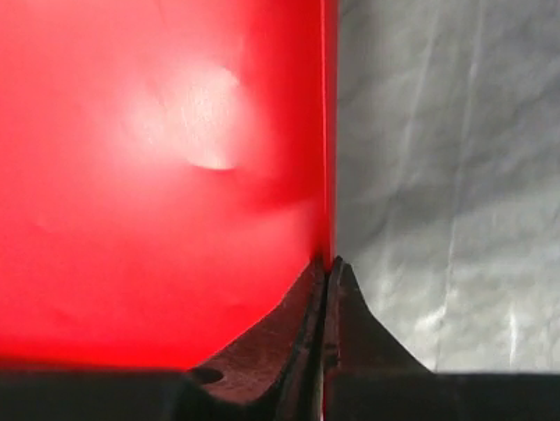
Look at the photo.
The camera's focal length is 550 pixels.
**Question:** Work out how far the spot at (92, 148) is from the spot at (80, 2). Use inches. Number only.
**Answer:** 1.5

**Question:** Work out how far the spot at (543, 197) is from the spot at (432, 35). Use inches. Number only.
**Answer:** 2.1

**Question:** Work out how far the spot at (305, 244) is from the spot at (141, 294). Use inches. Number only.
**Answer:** 2.3

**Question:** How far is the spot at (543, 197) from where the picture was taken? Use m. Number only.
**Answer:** 0.132

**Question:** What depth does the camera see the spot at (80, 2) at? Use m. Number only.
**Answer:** 0.116

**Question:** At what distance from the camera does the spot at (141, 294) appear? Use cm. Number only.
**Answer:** 17.8

